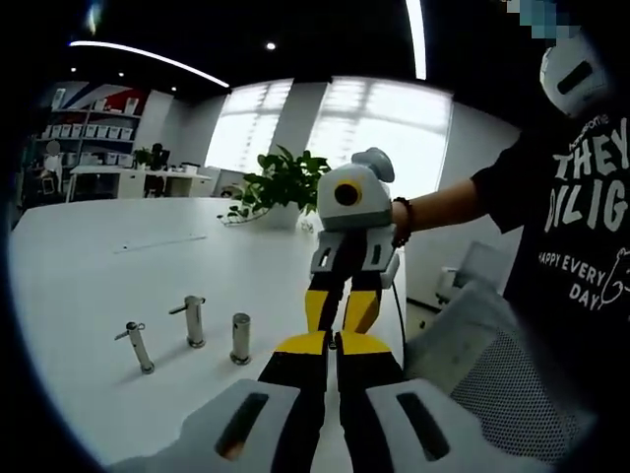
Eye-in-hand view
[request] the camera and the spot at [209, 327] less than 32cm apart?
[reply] Yep.
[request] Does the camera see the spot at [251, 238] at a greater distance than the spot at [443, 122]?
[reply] Nope.
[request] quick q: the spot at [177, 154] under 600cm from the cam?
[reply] Yep.
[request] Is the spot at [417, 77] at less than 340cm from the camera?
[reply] Yep.
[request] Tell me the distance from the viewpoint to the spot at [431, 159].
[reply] 220cm.
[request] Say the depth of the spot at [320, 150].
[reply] 266cm.
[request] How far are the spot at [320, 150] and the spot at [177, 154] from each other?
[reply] 408cm.
